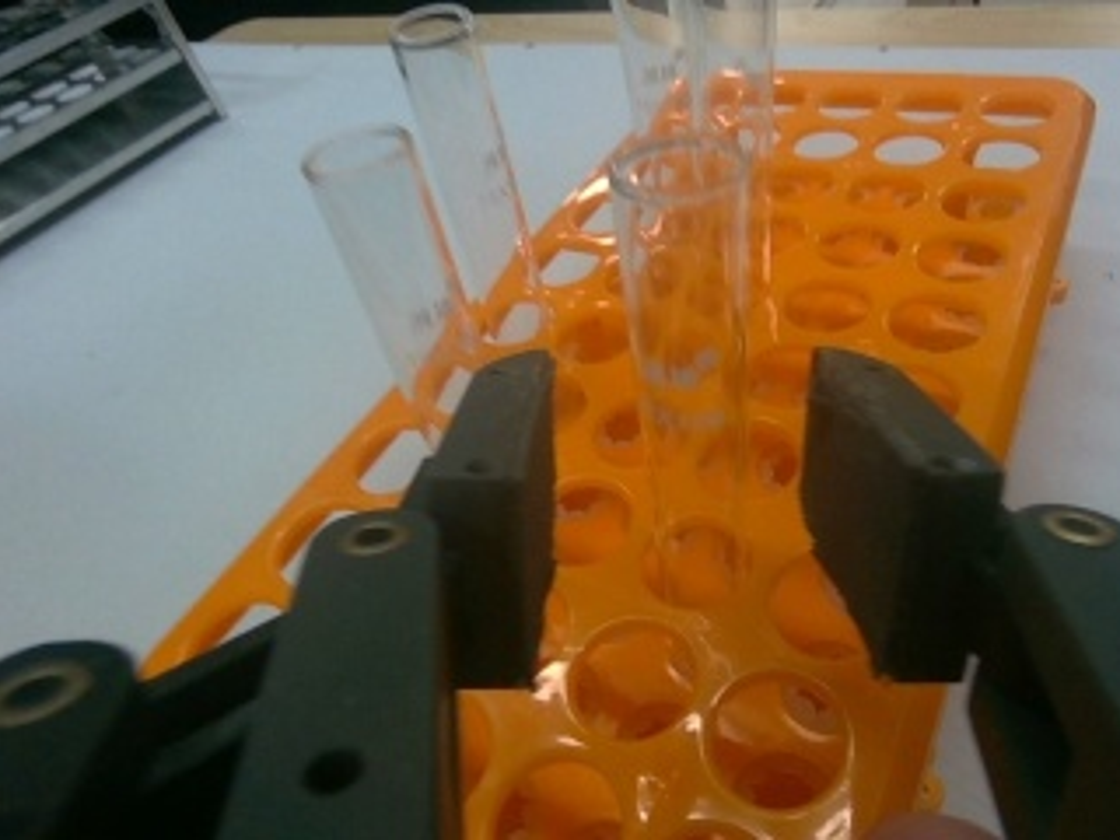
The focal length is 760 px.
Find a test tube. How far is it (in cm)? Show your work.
Location: (362, 169)
Edges: (347, 134), (451, 368)
Apparent size = sqrt((451 - 347)^2 + (368 - 134)^2) = 256 px
True size: about 3.6 cm
Depth = focal length * true size / apparent size = 760 * 3.6 / 256 = 10.7 cm
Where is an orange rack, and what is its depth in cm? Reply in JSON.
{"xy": [705, 726], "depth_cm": 10.5}
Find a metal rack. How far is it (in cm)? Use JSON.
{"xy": [36, 99], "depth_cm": 38.4}
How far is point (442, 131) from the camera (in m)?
0.138
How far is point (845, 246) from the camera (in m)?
0.177
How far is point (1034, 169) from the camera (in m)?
0.180
